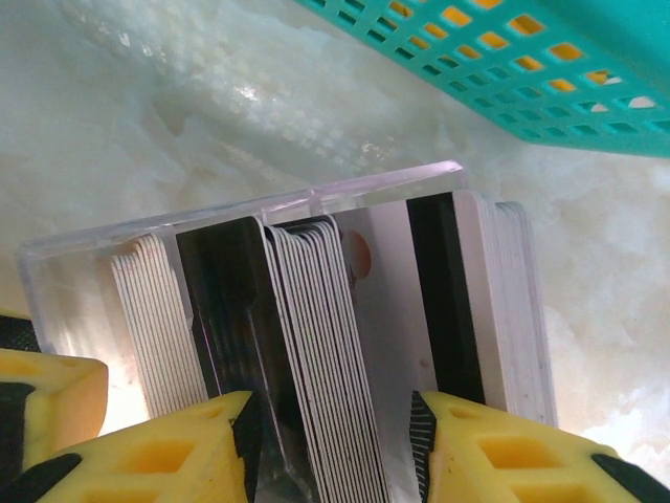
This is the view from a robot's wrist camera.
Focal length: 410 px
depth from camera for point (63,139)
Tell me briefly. Measured from the camera, point (63,139) is 0.130 m away.
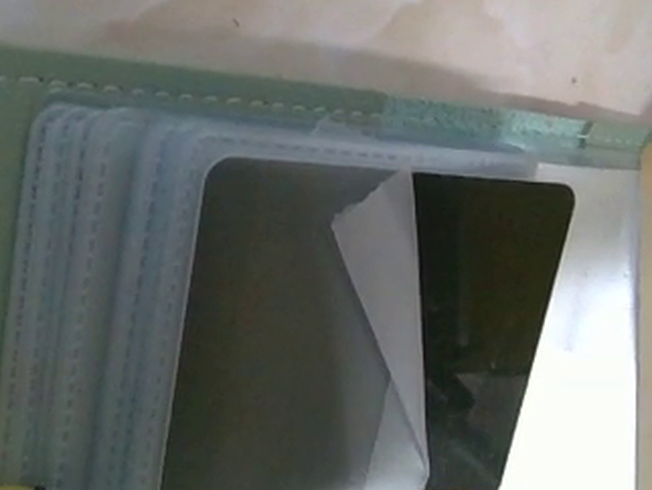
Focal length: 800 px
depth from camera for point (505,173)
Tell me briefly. Measured from the camera, point (505,173) is 0.114 m away.
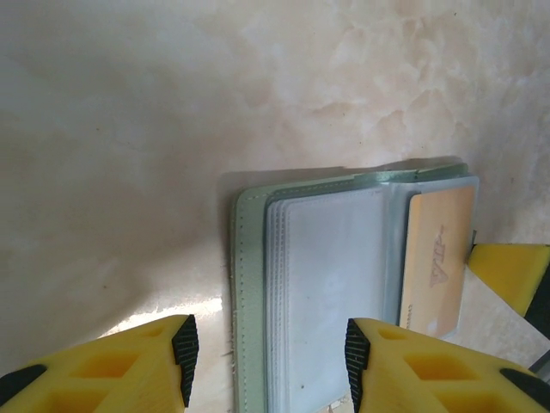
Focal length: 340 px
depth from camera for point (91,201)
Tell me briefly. Measured from the camera, point (91,201) is 0.091 m away.
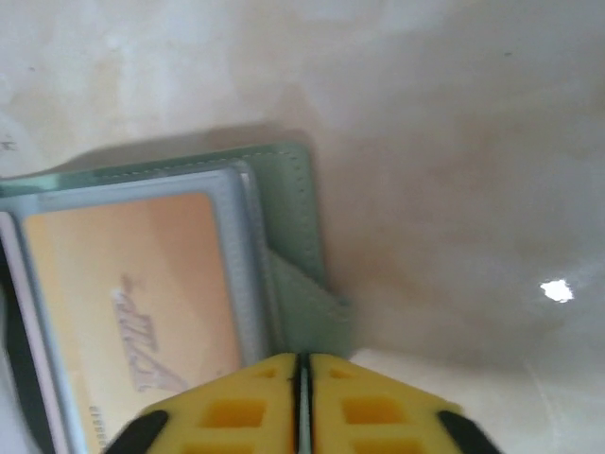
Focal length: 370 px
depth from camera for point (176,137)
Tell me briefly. Measured from the camera, point (176,137) is 0.099 m away.
